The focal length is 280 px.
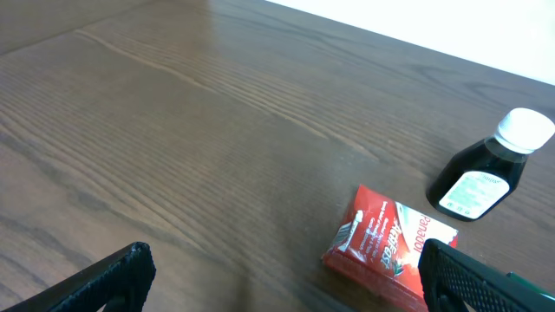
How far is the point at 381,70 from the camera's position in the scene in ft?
1.491

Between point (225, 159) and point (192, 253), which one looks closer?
point (192, 253)

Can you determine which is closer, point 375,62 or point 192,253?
point 192,253

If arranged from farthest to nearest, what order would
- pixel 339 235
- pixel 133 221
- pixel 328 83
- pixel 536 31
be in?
1. pixel 536 31
2. pixel 328 83
3. pixel 133 221
4. pixel 339 235

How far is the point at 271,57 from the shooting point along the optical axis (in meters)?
0.451

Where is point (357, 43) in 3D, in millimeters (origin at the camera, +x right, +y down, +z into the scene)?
(143, -207, 514)

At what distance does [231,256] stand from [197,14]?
491 mm

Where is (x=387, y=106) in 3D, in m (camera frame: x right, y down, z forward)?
(0.149, -0.070, 0.389)

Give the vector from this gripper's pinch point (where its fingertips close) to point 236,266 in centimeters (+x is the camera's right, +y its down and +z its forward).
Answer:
(-3.3, 5.3, 12.7)

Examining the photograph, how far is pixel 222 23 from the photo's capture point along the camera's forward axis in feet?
1.711

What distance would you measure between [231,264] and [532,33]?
58.0cm

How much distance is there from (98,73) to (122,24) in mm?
159

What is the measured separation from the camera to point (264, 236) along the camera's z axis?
0.241 metres

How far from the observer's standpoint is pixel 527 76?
19.29 inches

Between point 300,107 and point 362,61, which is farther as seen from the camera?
point 362,61

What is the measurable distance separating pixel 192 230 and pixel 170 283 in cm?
4.4

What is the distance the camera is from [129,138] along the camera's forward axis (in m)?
0.305

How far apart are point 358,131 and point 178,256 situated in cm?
24.4

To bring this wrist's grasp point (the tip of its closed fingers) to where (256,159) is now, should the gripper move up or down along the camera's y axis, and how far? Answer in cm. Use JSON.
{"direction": "up", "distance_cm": 3.0}

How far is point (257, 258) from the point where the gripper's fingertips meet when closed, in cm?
14.2

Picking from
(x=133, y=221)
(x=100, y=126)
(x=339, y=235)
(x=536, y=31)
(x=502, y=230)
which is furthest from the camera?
(x=536, y=31)

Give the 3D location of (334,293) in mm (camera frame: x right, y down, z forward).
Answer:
(42, 105, 214)

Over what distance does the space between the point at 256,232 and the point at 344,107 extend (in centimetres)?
21.8

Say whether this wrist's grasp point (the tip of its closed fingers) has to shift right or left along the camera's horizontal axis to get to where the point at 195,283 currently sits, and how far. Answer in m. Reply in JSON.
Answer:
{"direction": "left", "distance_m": 0.062}

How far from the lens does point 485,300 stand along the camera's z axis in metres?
0.066

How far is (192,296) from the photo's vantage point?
0.669 feet

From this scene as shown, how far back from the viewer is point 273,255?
23.0cm
